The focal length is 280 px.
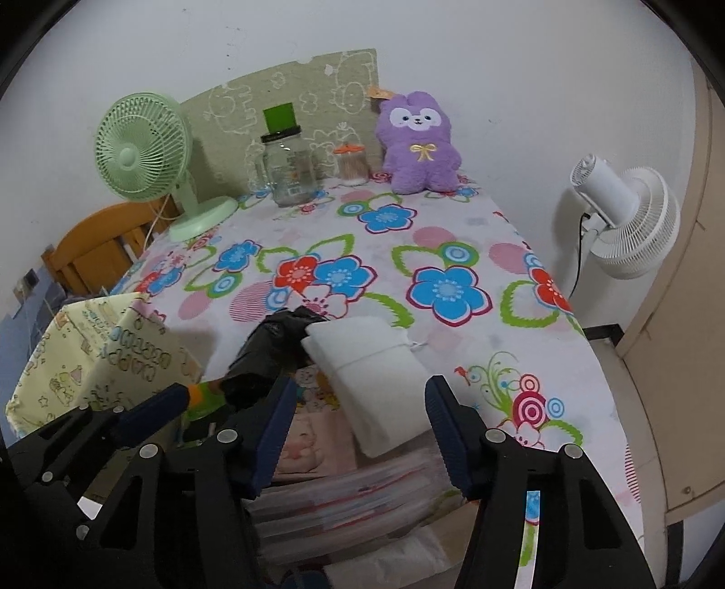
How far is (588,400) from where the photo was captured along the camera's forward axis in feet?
0.50

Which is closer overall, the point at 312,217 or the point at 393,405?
the point at 393,405

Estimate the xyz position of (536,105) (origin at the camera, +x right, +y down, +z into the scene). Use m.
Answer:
(0.392, -0.456, 0.400)

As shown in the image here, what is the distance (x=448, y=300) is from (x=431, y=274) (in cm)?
4.3

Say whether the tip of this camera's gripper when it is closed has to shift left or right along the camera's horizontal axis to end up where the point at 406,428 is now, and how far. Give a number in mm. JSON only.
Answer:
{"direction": "right", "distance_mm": 25}

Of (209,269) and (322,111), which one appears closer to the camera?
(209,269)

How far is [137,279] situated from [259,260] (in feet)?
0.93

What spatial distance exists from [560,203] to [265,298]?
0.74 meters

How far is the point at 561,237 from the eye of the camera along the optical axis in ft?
2.05

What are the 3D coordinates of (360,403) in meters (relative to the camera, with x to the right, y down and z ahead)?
(0.000, 0.052, 0.150)

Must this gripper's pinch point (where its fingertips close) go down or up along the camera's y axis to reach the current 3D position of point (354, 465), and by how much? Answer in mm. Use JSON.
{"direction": "down", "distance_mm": 46}

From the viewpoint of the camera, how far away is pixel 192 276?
0.36 m

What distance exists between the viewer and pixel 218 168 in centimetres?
54.5

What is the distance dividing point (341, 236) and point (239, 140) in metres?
0.40

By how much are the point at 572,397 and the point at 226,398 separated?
25.2 cm

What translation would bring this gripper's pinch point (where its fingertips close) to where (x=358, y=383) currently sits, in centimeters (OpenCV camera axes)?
(-0.2, 0.6, 2.9)

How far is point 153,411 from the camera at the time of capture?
0.11 meters

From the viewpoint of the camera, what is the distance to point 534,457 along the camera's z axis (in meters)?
0.07

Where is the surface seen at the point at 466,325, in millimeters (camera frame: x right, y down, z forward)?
(90, 13, 227)

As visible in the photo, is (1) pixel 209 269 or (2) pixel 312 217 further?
(2) pixel 312 217

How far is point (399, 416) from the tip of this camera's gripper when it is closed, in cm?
3.8

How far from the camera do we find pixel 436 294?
0.848 feet

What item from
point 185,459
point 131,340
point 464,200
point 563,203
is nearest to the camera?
point 185,459

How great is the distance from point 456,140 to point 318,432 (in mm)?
602

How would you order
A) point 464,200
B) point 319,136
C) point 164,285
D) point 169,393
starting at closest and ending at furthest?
point 169,393
point 164,285
point 464,200
point 319,136

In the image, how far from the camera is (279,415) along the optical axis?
95mm

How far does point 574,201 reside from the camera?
0.55 meters
